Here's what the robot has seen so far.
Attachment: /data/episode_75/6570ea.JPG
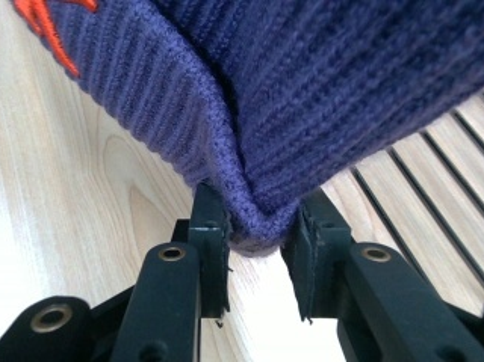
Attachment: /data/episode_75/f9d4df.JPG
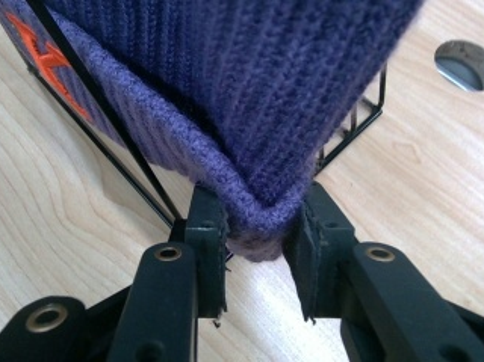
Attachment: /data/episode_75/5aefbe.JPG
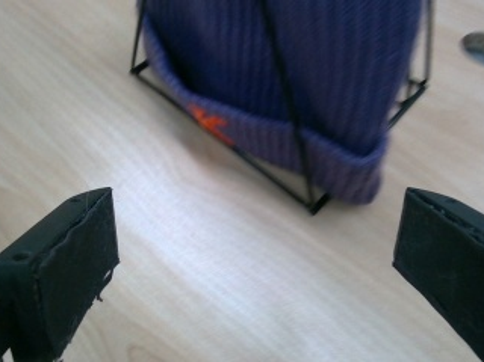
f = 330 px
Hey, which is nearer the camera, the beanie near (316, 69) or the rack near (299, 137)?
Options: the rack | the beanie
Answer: the beanie
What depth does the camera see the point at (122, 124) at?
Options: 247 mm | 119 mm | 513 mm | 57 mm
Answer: 247 mm
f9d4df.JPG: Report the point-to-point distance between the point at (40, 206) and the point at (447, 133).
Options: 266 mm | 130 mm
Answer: 266 mm
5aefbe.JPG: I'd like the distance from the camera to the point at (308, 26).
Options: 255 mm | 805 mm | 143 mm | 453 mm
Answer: 143 mm
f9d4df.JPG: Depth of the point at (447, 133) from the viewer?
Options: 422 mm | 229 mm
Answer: 229 mm
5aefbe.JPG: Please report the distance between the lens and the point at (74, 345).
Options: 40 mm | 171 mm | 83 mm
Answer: 171 mm
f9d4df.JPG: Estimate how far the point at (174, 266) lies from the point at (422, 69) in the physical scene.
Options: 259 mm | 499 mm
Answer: 259 mm
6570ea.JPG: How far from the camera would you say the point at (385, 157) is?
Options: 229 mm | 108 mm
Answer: 229 mm
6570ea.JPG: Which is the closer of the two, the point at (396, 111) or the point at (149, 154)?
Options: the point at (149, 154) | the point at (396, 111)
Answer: the point at (396, 111)
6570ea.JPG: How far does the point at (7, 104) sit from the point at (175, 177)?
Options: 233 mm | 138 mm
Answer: 138 mm
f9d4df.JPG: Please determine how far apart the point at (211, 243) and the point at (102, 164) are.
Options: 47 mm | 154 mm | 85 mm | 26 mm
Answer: 154 mm
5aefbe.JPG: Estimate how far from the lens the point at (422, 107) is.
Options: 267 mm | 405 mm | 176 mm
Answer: 267 mm
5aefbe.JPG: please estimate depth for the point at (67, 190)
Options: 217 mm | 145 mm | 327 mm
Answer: 217 mm
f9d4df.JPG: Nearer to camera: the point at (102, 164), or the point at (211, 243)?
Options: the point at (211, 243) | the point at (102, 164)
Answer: the point at (211, 243)
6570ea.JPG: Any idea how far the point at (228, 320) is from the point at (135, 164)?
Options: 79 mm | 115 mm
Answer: 115 mm
